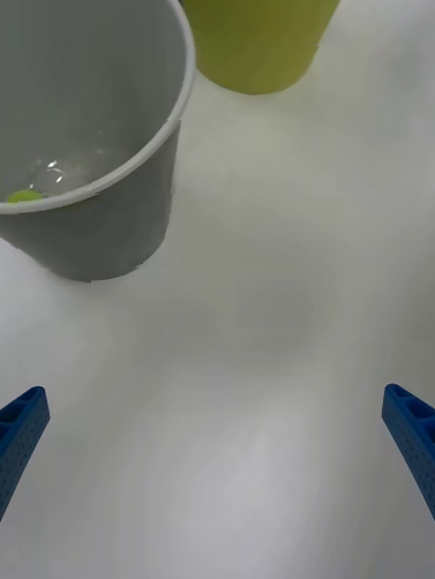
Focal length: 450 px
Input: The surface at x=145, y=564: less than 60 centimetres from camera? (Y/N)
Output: Y
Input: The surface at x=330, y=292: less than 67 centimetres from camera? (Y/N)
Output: Y
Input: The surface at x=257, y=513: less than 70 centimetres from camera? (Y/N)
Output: Y
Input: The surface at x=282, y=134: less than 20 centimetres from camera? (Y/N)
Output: N
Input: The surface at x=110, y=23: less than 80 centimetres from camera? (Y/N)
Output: Y
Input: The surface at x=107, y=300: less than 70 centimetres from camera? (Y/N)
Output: Y
